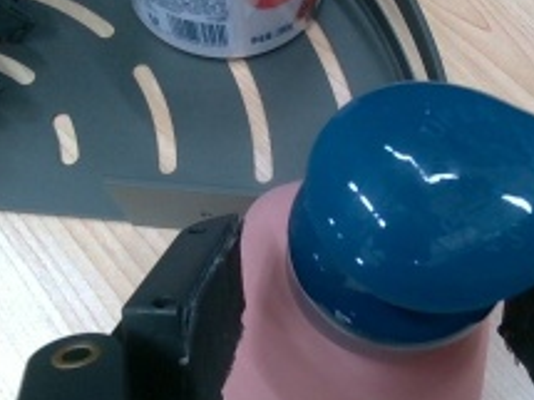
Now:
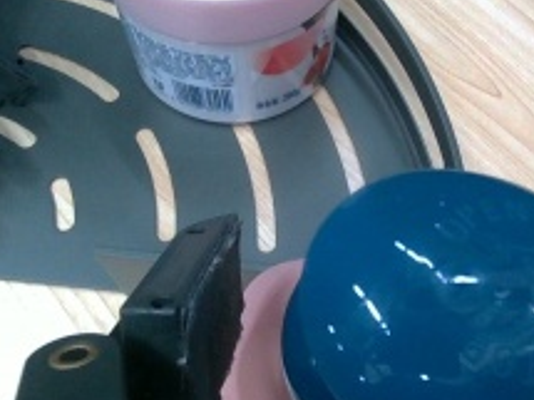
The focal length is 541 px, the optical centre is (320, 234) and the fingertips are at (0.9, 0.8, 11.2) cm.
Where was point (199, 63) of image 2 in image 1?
out of view
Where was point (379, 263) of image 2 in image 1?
[370, 162]
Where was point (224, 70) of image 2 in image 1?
[219, 4]
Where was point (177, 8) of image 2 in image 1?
out of view
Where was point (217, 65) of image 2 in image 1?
out of view
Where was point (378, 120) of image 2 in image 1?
[370, 53]
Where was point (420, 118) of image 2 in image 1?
[410, 49]
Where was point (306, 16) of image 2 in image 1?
out of view
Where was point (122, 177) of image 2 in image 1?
[122, 112]
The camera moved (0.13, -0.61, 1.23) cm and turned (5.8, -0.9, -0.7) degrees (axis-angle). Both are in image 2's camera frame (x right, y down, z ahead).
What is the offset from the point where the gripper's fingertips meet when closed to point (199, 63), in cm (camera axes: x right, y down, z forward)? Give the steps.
Same point in image 1: out of view, so can't triangulate
Depth by eye ≈ 20.2 cm
Right of the camera = (x - centre x) * depth / focal length = (199 - 320) * 20.2 / 541 = -4.5 cm
Down from the camera = (y - centre y) * depth / focal length = (63 - 234) * 20.2 / 541 = -6.4 cm
From the fingertips = (right, down, depth) - fingertips = (-4.5, -6.4, 20.2) - (0.9, 0.8, 11.2) = (-5.4, -7.2, 9.0) cm
If I closed now, would that point be between the fingertips? no
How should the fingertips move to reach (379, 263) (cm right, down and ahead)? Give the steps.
Same point in image 1: (370, 162)
Lens distortion: small
With the camera's turn undone = (370, 162) rotated by (-5.8, 0.9, 0.7) degrees = (379, 218)
Disparity in y = 218 - 263 = -45 px
Pixels from centre = 218 - 234 = -16 px
Depth = (focal length * move down - pixels from centre * move ahead) / disparity = (541 * (-0.61) - (-16) * 1.23) / (-45) = (-330.01 - (-19.68)) / (-45) = -310.33 / (-45) = 6.9 cm
Right of the camera = (x - centre x) * depth / focal length = (379 - 320) * 6.9 / 541 = 0.8 cm
Down from the camera = (y - centre y) * depth / focal length = (263 - 234) * 6.9 / 541 = 0.4 cm
From the fingertips = (right, down, depth) - fingertips = (0.8, 0.4, 6.9) - (0.9, 0.8, 11.2) = (-0.1, -0.4, -4.3) cm
If I closed now, would that point be between the fingertips? maybe
